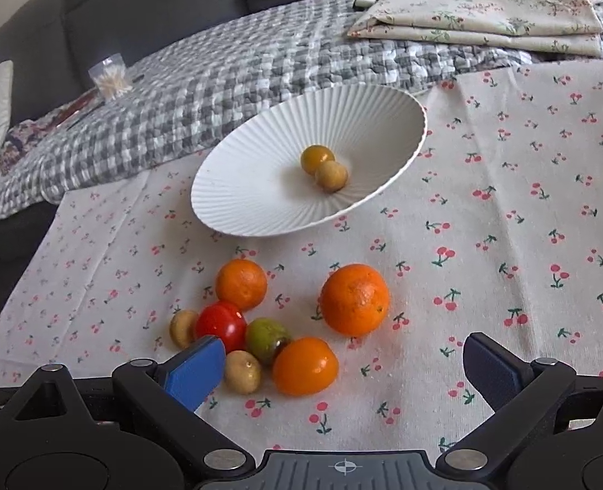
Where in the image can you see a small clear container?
(110, 77)

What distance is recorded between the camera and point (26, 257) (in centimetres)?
74.9

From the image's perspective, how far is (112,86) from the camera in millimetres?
688

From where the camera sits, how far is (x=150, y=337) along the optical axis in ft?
1.032

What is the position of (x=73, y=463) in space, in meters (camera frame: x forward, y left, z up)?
(0.052, 0.038, -0.035)

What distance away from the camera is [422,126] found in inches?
12.01

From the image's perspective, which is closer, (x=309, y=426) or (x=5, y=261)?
(x=309, y=426)

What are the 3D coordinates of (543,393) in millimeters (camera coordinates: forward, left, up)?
(69, -48, -31)

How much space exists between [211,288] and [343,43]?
343mm

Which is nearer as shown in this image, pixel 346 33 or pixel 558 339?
pixel 558 339

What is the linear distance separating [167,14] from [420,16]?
75.9 cm

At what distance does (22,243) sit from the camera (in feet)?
2.346

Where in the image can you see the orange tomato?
(305,366)

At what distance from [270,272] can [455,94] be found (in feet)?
0.825

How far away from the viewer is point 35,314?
41.1 centimetres

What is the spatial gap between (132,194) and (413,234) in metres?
0.388

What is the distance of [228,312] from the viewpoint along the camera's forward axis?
10.54 inches

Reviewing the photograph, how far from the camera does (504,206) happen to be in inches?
10.62

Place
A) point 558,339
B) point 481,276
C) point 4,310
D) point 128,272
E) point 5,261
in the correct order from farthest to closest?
point 5,261, point 4,310, point 128,272, point 481,276, point 558,339
